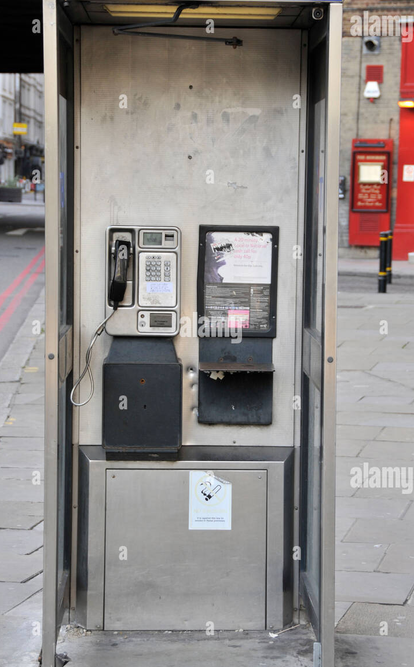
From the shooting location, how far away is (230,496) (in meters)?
4.27

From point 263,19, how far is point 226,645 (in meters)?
2.69

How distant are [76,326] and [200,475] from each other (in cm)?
86

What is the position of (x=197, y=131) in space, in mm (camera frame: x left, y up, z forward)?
(44, 893, 4322)

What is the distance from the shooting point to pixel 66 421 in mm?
4362

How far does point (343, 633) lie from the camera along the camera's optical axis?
436 centimetres

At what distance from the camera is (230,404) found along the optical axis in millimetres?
4427

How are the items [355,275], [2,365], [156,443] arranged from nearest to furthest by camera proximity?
1. [156,443]
2. [2,365]
3. [355,275]

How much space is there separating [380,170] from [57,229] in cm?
1998

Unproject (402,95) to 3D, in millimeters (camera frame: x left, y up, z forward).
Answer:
(-4522, 5505, 22624)

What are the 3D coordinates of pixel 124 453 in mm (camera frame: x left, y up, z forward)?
(361, -525, 4261)

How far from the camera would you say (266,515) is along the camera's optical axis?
14.1ft

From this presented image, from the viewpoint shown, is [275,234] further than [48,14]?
Yes

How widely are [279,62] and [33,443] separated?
410 centimetres

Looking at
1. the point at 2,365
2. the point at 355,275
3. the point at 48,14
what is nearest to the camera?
the point at 48,14

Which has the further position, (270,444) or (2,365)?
(2,365)

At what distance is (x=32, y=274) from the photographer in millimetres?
17447

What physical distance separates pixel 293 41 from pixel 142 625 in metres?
2.66

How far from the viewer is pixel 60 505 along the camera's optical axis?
4245 millimetres

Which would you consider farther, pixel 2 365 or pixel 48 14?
pixel 2 365

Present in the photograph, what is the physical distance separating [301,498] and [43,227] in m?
24.5

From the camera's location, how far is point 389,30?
2269 centimetres

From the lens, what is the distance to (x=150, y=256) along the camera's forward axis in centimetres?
429
